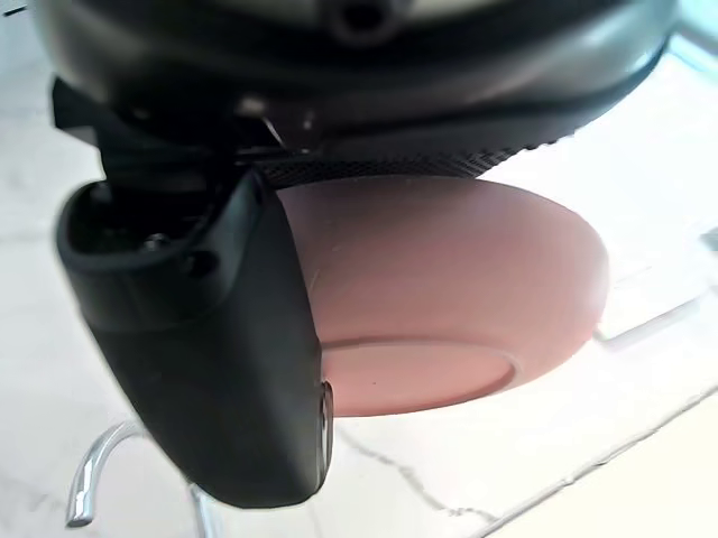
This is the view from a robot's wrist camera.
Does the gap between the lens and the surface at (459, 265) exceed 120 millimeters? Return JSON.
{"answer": false}
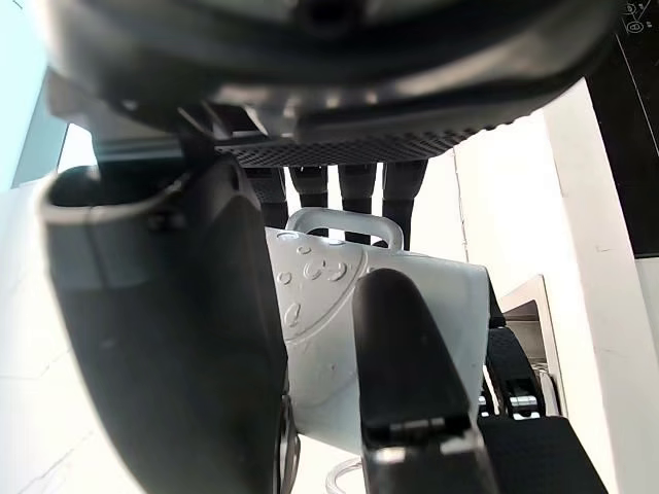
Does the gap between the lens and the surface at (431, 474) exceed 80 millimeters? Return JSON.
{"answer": false}
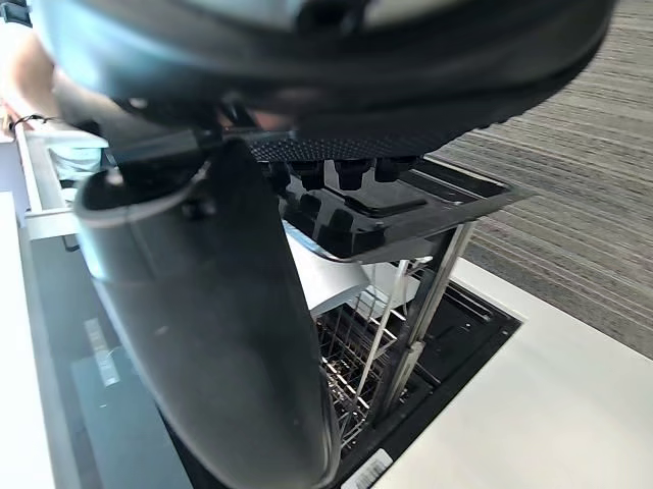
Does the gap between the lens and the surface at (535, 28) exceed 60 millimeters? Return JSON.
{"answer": false}
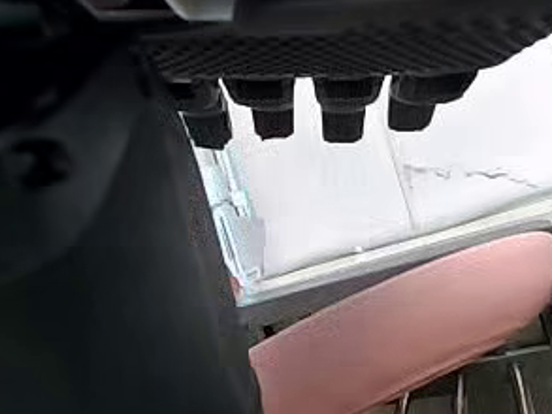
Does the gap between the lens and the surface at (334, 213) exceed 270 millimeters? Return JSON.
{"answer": true}
